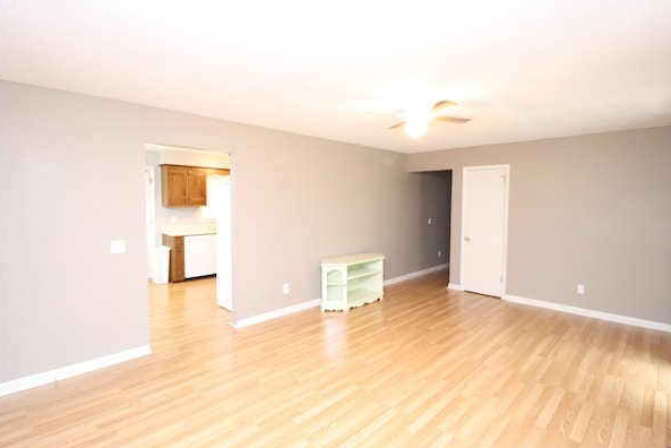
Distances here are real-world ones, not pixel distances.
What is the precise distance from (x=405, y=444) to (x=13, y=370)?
10.2ft

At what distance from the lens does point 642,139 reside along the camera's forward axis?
13.5 ft

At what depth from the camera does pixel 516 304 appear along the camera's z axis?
5092mm

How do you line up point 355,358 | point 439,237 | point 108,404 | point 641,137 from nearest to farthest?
point 108,404, point 355,358, point 641,137, point 439,237

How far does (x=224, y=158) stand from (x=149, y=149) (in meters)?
1.35

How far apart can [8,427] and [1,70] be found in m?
2.48

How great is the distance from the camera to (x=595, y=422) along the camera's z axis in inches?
94.3

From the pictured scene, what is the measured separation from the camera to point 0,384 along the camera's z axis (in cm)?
269

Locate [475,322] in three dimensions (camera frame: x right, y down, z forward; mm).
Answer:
(1801, 1269, 4340)

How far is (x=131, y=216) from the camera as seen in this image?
327 cm

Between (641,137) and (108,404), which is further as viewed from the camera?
(641,137)

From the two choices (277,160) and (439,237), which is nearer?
(277,160)

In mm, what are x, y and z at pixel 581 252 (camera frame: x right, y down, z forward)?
(3364, 395, 4626)

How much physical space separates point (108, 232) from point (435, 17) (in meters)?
3.18

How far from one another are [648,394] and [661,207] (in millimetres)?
2450

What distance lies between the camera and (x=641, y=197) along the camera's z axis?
4.17 metres

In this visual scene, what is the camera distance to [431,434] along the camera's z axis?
2266 mm

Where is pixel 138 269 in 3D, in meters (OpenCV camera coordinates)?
(-1.94, 0.45, 3.36)

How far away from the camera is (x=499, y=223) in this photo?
5.39m

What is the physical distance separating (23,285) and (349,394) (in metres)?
2.77

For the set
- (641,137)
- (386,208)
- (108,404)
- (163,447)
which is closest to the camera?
(163,447)

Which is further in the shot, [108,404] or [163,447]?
[108,404]

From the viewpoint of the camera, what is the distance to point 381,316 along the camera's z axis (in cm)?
459
